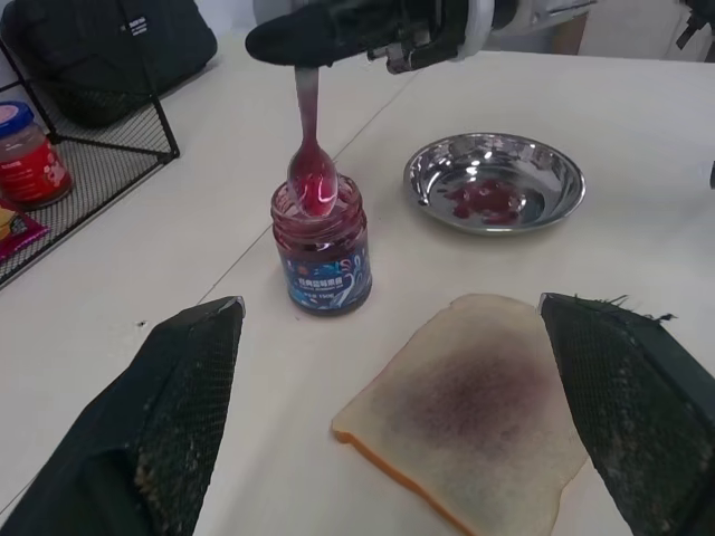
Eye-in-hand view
Report the depth value at the spoon. Use cm. Reply in plain English. Answer: Along the camera's viewing axis, the spoon is 23.2 cm out.
